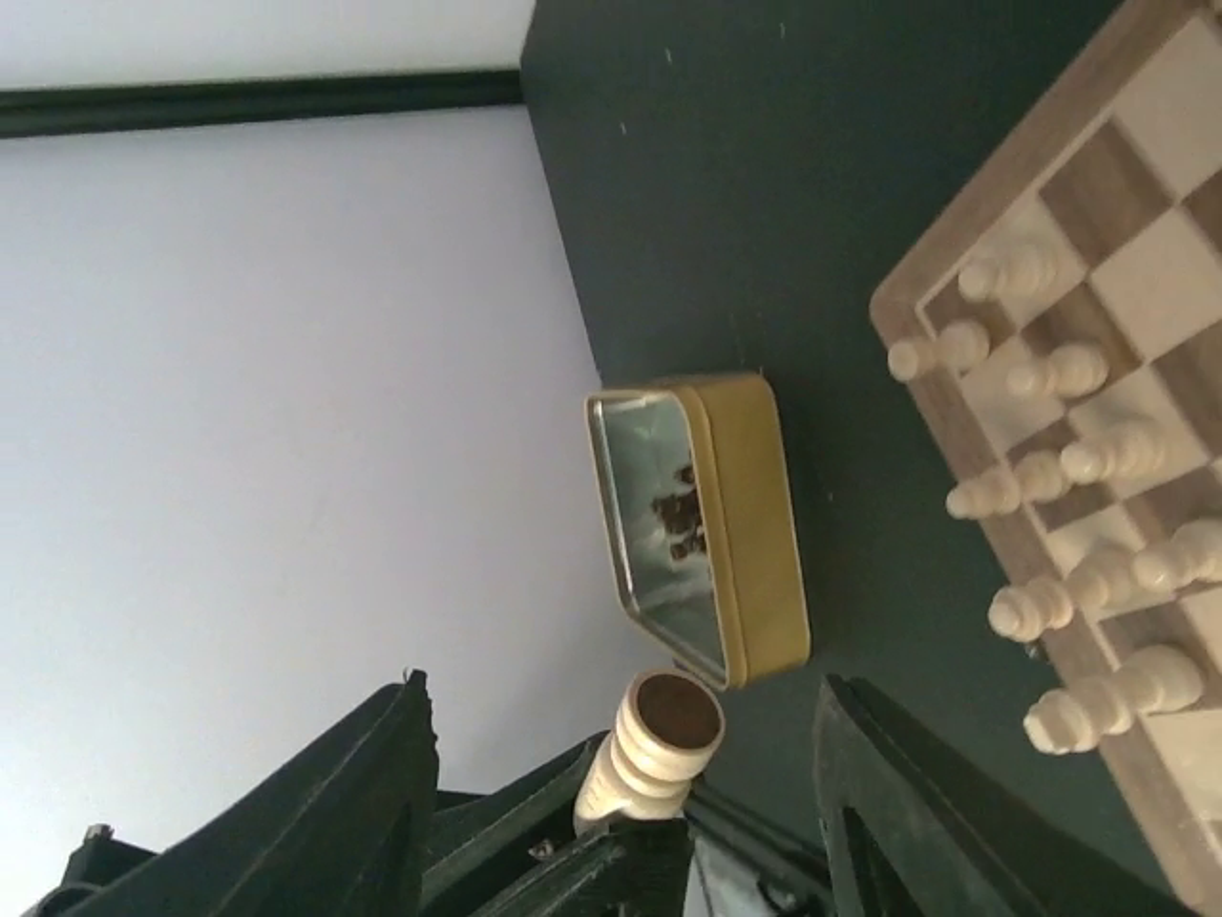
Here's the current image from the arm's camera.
the pale pawn located at (1072, 371) real width	0.014 m
true length of the pale pawn located at (1072, 371)	0.028 m
the pale pawn located at (1072, 371) depth value	0.215 m
the board camera depth	0.203 m
